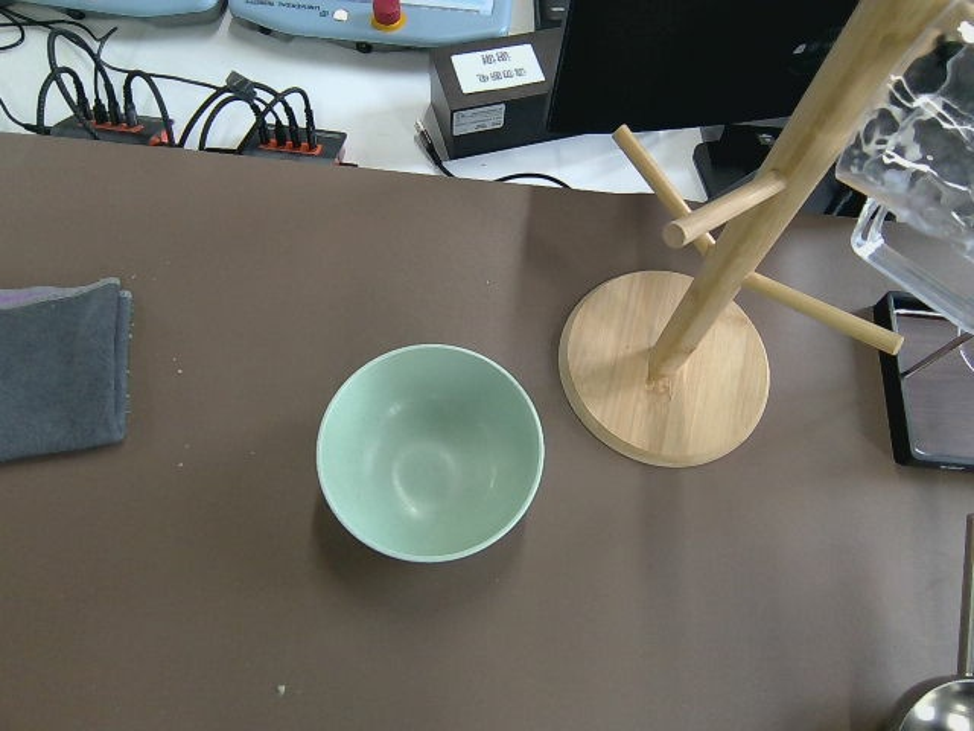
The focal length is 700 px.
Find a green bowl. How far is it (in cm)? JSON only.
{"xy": [431, 440], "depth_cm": 46.2}
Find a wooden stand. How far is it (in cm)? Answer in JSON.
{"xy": [661, 357], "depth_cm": 47.3}
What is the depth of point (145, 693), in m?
0.41
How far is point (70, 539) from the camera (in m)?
0.44
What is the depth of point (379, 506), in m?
0.44
